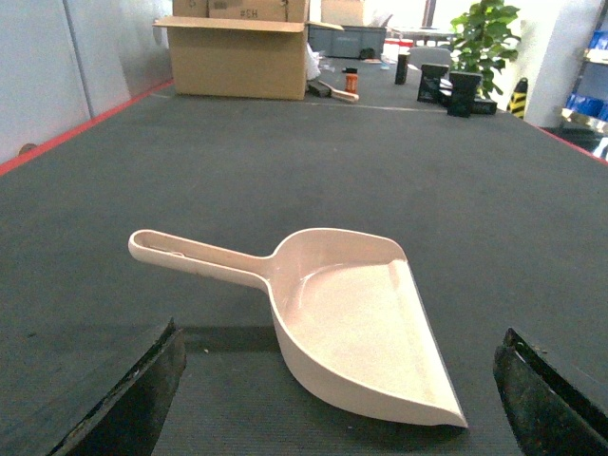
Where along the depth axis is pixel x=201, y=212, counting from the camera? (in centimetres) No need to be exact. I'd say 60 cm.
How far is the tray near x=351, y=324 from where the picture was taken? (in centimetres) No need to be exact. About 39 cm.
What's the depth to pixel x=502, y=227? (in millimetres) I'd estimate 610 mm.
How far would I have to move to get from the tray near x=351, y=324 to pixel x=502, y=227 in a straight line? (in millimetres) The distance is about 357 mm.
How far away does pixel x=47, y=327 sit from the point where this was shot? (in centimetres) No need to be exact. 37 cm or so.
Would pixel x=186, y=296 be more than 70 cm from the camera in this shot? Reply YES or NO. NO.
